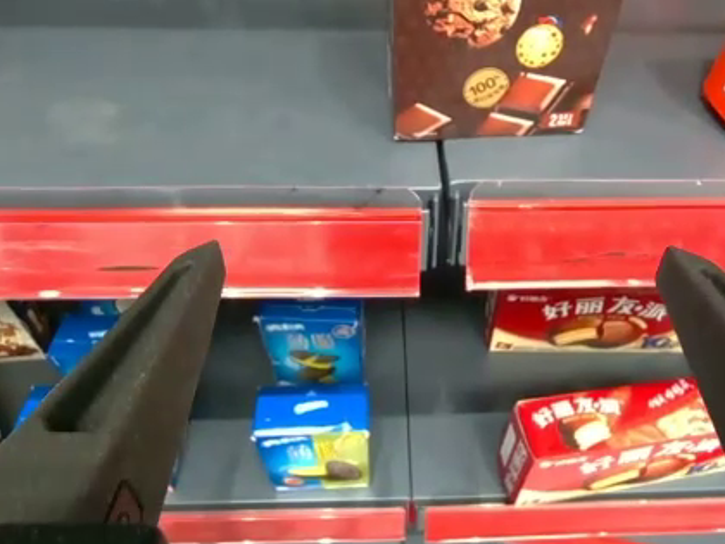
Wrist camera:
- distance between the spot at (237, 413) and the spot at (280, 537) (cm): 12.6
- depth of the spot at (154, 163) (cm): 24.9
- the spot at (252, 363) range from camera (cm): 61.0
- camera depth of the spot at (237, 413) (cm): 57.7
